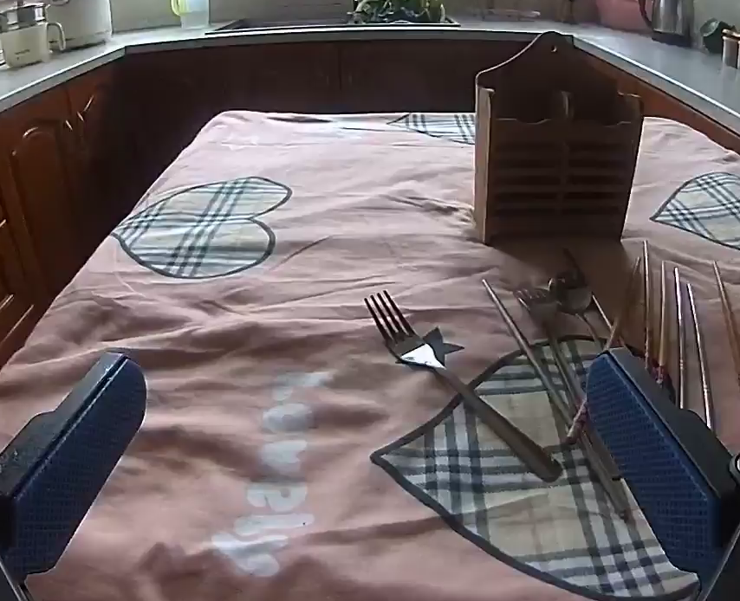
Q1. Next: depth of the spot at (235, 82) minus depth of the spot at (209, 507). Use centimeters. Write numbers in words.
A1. One hundred twenty-four centimetres.

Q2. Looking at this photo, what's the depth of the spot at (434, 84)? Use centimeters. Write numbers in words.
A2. One hundred forty-eight centimetres.

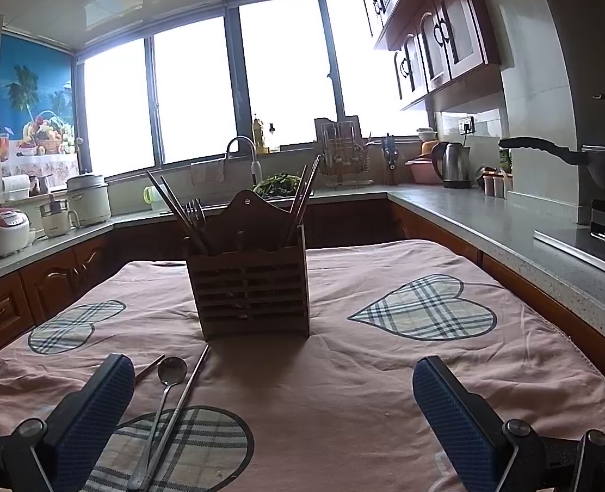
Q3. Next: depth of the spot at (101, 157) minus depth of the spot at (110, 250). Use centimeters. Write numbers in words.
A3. Seventy centimetres.

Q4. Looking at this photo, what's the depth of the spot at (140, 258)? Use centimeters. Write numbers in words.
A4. One hundred sixty-three centimetres.

